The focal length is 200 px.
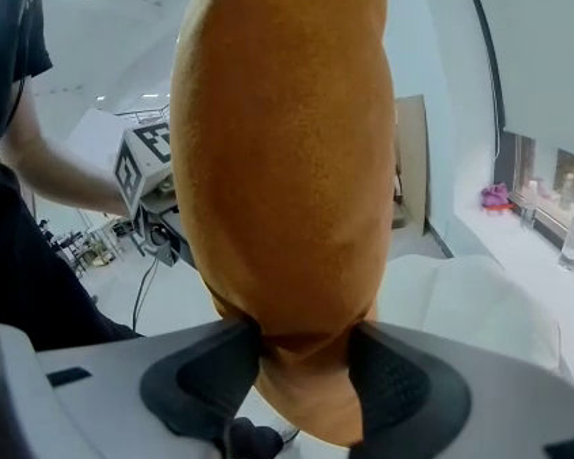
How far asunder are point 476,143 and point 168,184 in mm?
1233

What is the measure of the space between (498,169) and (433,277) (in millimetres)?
780

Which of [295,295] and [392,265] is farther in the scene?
[392,265]

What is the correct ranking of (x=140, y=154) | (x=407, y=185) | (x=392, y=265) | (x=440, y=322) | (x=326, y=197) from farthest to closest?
(x=407, y=185) → (x=392, y=265) → (x=440, y=322) → (x=140, y=154) → (x=326, y=197)

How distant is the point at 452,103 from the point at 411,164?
2.705 feet

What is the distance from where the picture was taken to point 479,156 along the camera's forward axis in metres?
0.743

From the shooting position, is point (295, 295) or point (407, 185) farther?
point (407, 185)

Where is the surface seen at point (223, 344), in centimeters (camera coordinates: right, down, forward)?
(-2.3, 4.1, 6.8)

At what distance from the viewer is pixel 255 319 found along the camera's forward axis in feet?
0.276

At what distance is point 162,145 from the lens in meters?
0.183

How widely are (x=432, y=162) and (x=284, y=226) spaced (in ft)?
4.845

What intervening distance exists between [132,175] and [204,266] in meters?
0.150

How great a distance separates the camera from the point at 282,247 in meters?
0.068

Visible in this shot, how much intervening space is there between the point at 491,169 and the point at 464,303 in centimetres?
79.8

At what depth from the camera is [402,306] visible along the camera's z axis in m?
0.663

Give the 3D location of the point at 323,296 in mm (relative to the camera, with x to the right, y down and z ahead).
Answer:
(13, 25, 74)

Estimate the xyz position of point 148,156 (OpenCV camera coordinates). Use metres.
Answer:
(-0.128, -0.065, 0.166)

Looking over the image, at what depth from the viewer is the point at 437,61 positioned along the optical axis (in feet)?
2.077

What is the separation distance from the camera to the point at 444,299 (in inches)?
21.72

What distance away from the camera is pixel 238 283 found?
0.258ft

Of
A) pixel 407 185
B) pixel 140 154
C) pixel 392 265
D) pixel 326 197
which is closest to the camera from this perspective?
pixel 326 197

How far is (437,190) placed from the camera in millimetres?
1130

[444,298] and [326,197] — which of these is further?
[444,298]
